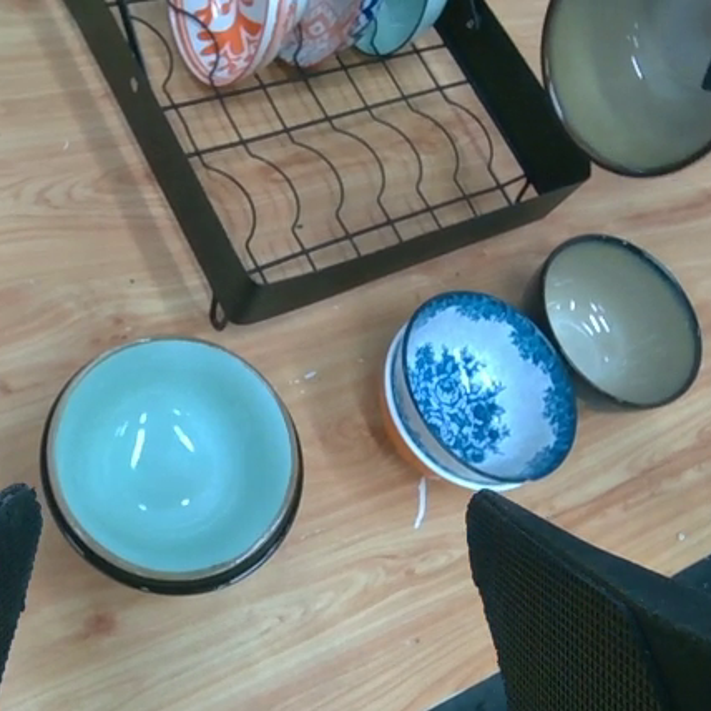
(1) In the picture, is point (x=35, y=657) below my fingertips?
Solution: Yes.
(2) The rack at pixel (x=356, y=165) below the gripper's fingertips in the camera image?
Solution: No.
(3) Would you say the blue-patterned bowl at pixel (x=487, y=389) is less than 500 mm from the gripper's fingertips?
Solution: Yes.
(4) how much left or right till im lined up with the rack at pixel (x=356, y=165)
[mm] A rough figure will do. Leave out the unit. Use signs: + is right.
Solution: +69
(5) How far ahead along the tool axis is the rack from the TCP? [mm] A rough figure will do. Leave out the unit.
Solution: 396
